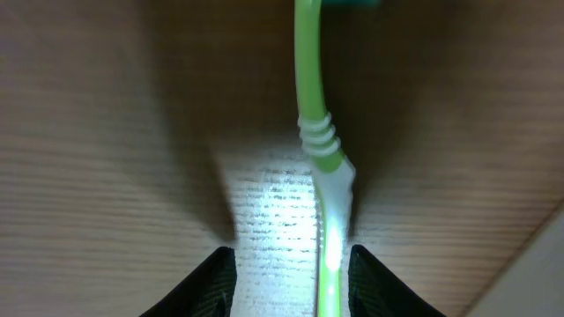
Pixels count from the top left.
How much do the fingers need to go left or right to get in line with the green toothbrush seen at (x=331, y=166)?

Close to 1.4cm right.

